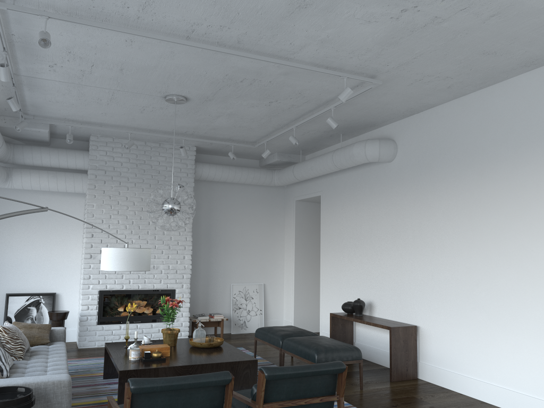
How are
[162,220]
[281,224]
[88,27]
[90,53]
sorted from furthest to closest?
1. [281,224]
2. [162,220]
3. [90,53]
4. [88,27]

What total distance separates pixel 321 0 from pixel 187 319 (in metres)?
5.69

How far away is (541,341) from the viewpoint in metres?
4.23

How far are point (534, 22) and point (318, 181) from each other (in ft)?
15.6

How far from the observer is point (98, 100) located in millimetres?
5643

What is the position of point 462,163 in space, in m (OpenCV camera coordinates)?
(2.10, -0.44, 5.20)

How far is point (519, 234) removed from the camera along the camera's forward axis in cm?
450

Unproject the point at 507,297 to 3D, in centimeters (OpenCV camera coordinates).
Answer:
(229, 91, 458)

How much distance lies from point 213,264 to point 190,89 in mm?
4056

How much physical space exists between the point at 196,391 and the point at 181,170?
17.3ft

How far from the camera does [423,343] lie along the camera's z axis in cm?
558

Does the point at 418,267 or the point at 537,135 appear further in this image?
the point at 418,267

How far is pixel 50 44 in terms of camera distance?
11.2ft

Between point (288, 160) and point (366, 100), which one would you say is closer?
point (366, 100)

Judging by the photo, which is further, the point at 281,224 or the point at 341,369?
the point at 281,224

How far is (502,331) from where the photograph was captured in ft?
15.1

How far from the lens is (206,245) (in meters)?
8.47

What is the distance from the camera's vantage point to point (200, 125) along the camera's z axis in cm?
664

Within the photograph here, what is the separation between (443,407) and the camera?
178 inches

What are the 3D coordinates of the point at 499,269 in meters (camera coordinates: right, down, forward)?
(2.26, 0.65, 4.68)

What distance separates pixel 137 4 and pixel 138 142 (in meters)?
4.30

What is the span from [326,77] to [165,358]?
3193 millimetres

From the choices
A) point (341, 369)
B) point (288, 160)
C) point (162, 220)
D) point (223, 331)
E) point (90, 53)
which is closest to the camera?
point (341, 369)
